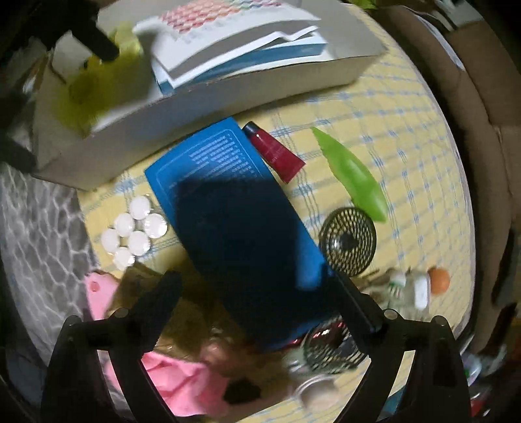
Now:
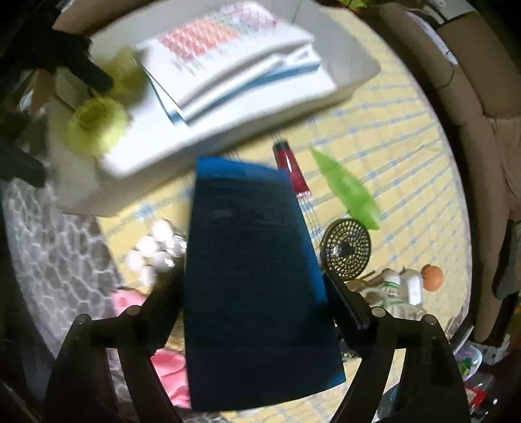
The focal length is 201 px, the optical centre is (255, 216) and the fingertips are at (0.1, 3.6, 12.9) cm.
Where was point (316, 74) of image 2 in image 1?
[320, 55]
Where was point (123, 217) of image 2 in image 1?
[102, 192]
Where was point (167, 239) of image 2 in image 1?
[145, 217]
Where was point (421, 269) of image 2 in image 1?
[428, 270]
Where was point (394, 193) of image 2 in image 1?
[401, 185]
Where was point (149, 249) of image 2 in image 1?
[126, 228]
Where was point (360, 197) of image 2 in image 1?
[366, 184]
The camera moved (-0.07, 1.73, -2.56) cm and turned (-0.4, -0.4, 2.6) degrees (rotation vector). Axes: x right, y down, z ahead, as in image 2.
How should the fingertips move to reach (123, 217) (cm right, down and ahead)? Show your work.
Match in image 1: (102, 192)
Lens distortion: too large to triangulate
Estimated depth ≈ 16.0 cm
Right of the camera ≈ -12.6 cm
Down from the camera ≈ 0.2 cm
From the fingertips = (right, down, depth) - fingertips = (-12.6, 0.2, 16.0) - (0.1, 3.6, 12.9) = (-12.7, -3.4, 3.1) cm
Between the fingers? no
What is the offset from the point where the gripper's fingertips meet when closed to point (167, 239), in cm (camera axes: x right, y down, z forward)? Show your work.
Match in image 1: (145, 217)
Lens distortion: too large to triangulate
Estimated depth ≈ 15.9 cm
Right of the camera ≈ -7.6 cm
Down from the camera ≈ 2.0 cm
From the fingertips = (right, down, depth) - fingertips = (-7.6, 2.0, 15.9) - (0.1, 3.6, 12.9) = (-7.7, -1.6, 3.0) cm
Between the fingers? no
